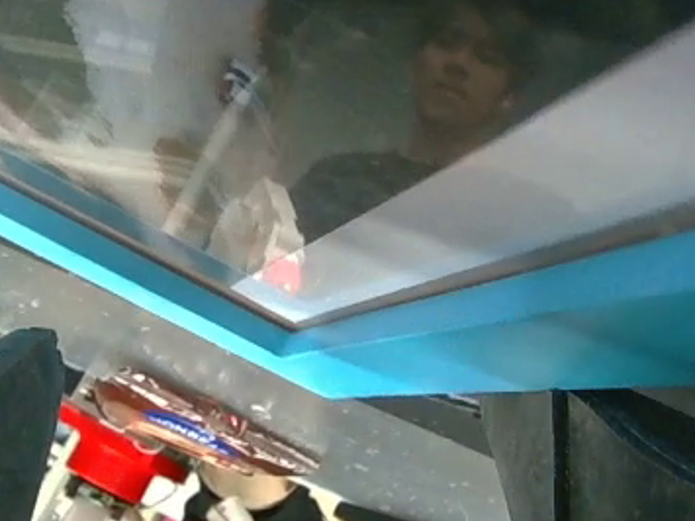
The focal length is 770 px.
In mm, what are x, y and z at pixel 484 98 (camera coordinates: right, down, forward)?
(15, -18, 85)

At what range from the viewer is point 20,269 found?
34.3 cm

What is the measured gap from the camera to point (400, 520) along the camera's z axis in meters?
0.552

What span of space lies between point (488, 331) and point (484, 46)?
0.049 metres

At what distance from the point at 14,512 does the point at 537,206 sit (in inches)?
3.65

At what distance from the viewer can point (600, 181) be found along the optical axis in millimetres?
91

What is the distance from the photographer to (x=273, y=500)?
2.971ft

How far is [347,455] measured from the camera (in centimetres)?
39.3

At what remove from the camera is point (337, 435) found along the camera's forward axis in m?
0.349

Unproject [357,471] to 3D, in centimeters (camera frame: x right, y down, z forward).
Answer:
(0.5, 11.7, 43.1)

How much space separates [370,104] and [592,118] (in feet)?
0.087

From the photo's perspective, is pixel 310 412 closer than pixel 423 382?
No

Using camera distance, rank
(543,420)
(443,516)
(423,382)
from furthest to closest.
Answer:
(443,516) > (423,382) > (543,420)

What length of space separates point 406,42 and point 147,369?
15.93 inches

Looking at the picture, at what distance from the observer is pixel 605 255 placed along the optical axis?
9.8cm

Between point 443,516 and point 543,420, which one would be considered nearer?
point 543,420

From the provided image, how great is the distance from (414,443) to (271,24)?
0.224m

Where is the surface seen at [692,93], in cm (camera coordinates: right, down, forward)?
(3.2, -1.6, 7.3)

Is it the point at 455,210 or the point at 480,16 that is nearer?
the point at 480,16

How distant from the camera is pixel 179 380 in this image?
0.436 meters

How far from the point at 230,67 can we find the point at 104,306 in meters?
0.250

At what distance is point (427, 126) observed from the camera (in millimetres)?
94

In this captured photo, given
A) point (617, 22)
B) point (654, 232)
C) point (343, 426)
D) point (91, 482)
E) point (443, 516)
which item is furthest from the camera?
point (91, 482)
